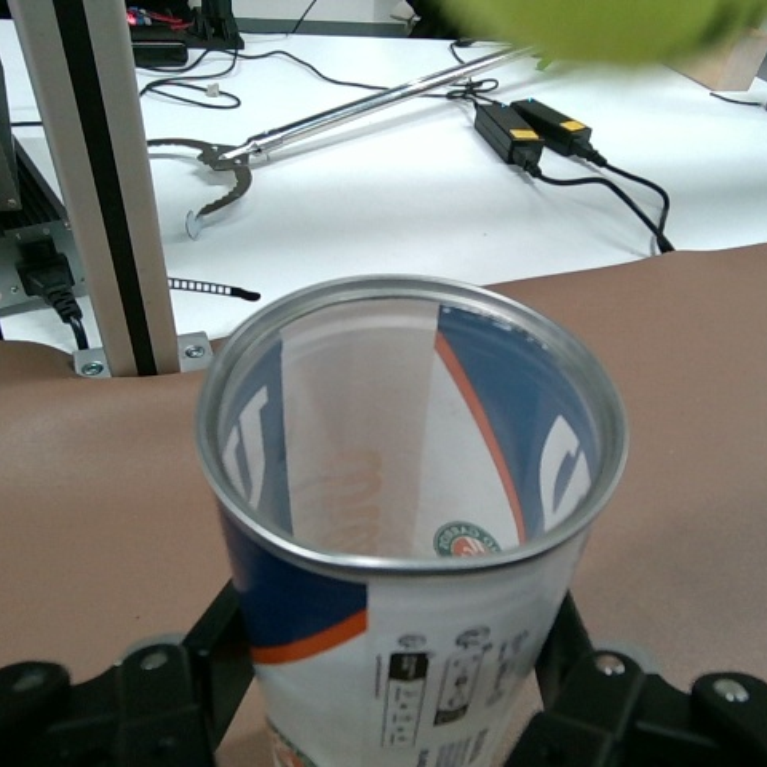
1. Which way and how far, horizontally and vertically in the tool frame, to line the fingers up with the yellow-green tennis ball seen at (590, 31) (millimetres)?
Shift 58 millimetres to the right and 172 millimetres up.
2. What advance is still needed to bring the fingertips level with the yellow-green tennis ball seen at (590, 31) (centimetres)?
Roughly 4.3 centimetres.
